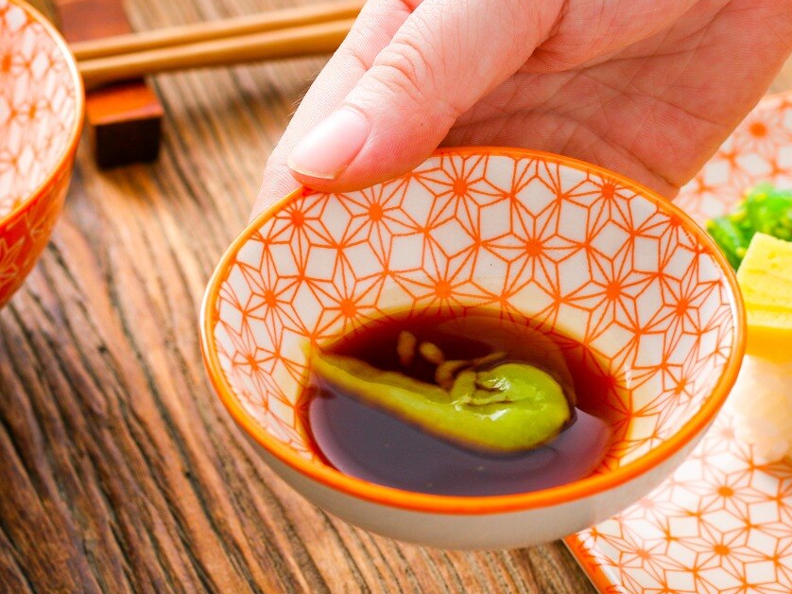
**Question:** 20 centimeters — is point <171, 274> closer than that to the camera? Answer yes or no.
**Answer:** No

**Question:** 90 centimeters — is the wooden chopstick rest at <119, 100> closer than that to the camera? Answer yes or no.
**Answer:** Yes

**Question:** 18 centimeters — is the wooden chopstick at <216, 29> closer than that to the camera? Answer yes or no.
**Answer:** No

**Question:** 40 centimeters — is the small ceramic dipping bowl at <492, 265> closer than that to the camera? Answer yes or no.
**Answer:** Yes

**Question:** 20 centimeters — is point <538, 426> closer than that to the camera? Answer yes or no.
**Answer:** No

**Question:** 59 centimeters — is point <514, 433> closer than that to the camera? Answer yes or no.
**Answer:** Yes

